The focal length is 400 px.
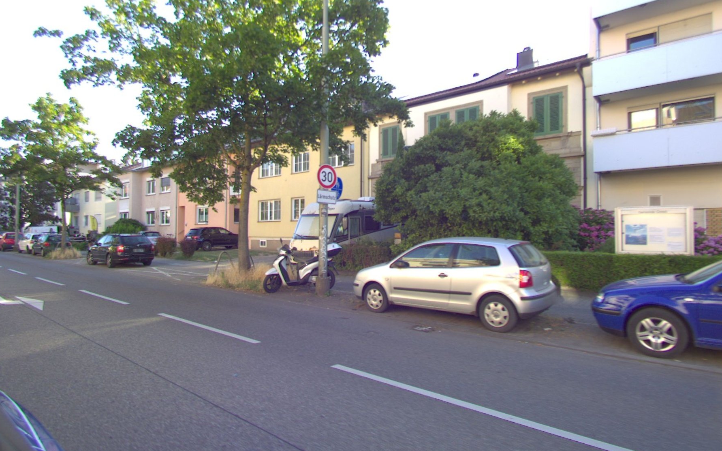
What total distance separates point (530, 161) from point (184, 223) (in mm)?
32125

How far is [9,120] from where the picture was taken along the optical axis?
21158mm

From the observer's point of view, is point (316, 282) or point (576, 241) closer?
point (316, 282)

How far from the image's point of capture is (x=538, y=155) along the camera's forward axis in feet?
39.8

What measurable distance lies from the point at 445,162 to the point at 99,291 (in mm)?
9998

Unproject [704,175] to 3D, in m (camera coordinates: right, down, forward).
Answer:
(11.56, -1.65, 13.99)

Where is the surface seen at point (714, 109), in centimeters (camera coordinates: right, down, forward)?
(1198, -384, 1408)

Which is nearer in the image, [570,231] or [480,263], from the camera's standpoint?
[480,263]

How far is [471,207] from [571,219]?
320 centimetres

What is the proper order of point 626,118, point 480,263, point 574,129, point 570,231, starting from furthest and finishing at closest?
point 574,129 → point 626,118 → point 570,231 → point 480,263

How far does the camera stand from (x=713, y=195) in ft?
45.3

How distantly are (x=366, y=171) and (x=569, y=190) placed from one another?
12244 millimetres

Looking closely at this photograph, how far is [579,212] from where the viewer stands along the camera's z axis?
39.6 feet

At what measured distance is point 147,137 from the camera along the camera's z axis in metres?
11.8

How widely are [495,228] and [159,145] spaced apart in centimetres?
1016

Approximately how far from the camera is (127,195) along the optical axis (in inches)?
1666

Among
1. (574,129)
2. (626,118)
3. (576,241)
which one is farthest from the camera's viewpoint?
(574,129)

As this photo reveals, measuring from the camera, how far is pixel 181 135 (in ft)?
41.1

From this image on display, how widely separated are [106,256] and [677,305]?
19274 mm

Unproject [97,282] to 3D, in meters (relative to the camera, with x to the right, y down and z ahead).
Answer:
(-8.26, 1.74, 12.44)

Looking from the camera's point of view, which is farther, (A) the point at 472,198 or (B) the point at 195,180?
(B) the point at 195,180

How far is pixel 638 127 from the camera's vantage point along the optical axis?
50.7 feet

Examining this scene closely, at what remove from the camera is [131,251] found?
17124mm
